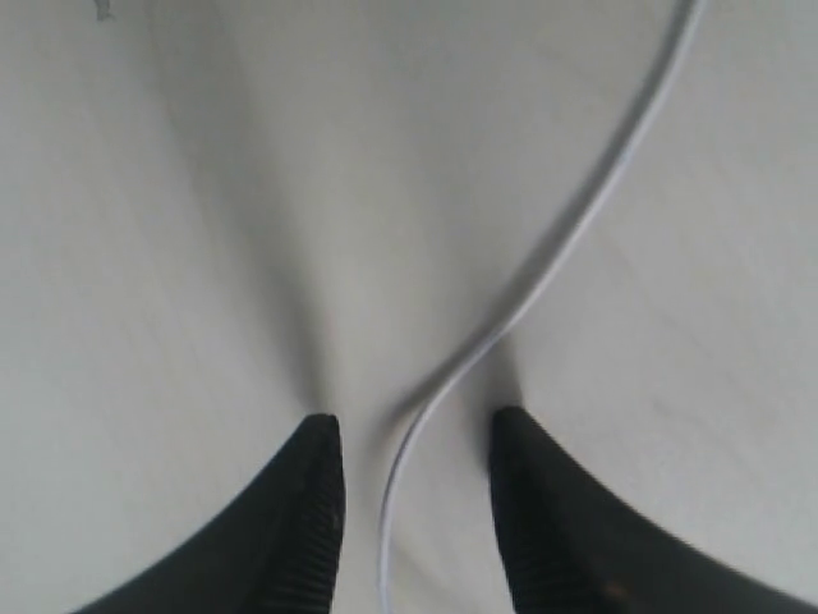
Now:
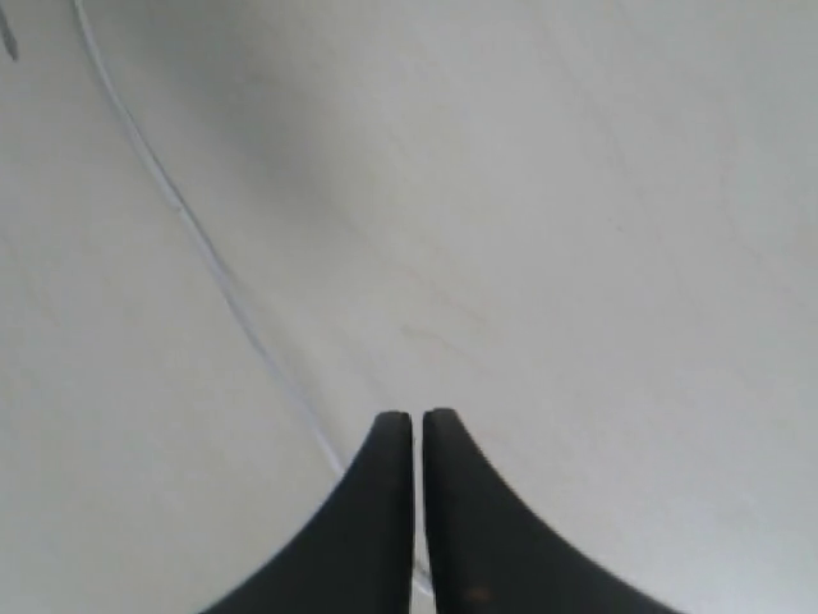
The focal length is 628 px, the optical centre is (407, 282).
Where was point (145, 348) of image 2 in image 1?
[324, 351]
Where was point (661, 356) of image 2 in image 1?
out of view
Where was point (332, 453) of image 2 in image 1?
hidden
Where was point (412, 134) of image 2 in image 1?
[757, 140]
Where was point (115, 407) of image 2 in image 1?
[276, 411]
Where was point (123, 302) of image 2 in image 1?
[310, 291]
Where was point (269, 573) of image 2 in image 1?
on the gripper
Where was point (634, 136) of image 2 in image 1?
out of view
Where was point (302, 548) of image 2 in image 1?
on the gripper
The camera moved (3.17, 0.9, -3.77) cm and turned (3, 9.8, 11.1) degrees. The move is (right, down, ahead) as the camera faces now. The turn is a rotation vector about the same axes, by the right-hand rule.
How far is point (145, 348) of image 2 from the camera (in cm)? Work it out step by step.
Match in image 1: (324, 351)
Lens distortion: small
Without the rotation = (324, 351) rotated by (-3, -9.8, -11.1) degrees = (230, 414)
Shift in x = 230 − 145 = 85 px
Pixels from centre = 230 − 407 = -177 px
Depth = (focal length × move right − pixels from centre × move ahead) / shift = (628 × 3.17 − (-177) × (-3.77)) / 85 = (1990.76 − 667.29) / 85 = 1323.47 / 85 = 15.6 cm
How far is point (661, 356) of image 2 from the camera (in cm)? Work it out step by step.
Match in image 1: out of view, so can't triangulate
Estimated depth ≈ 16.1 cm
